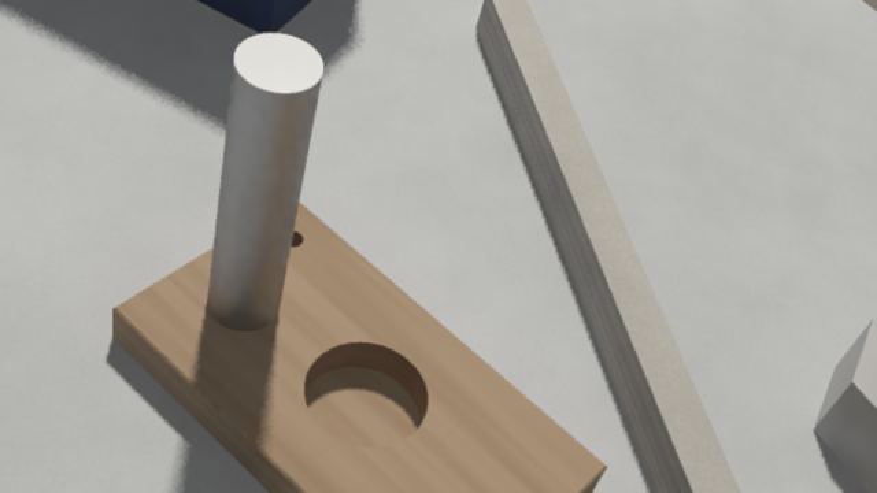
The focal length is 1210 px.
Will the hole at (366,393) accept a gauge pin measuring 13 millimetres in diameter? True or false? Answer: True
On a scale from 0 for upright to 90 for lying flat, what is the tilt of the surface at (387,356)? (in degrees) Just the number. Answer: 1
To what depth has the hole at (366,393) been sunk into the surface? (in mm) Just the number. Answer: 10
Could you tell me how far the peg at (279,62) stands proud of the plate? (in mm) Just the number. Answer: 69
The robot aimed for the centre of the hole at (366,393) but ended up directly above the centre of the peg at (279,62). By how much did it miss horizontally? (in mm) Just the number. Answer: 34
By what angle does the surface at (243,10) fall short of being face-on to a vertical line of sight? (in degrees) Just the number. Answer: 90
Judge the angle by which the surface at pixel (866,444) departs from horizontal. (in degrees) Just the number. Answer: 90
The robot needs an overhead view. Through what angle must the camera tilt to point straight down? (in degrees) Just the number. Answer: 43
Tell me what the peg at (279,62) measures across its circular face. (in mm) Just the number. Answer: 16
